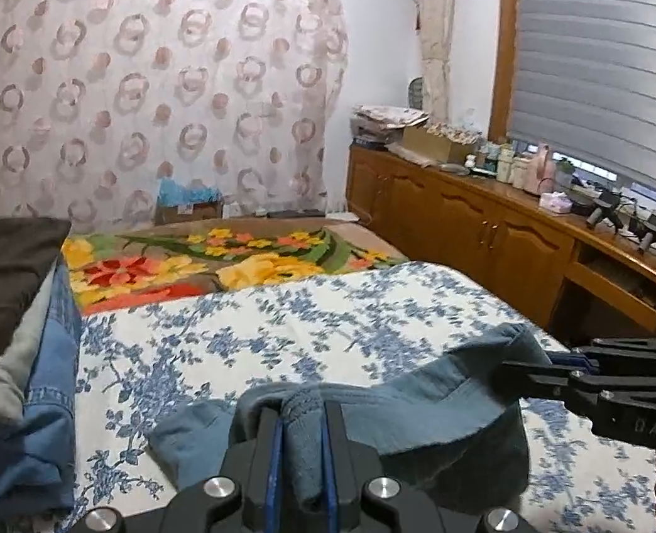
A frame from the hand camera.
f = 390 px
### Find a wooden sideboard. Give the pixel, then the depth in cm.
column 496, row 228, 149 cm

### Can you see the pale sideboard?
no

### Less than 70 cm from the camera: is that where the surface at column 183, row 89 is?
no

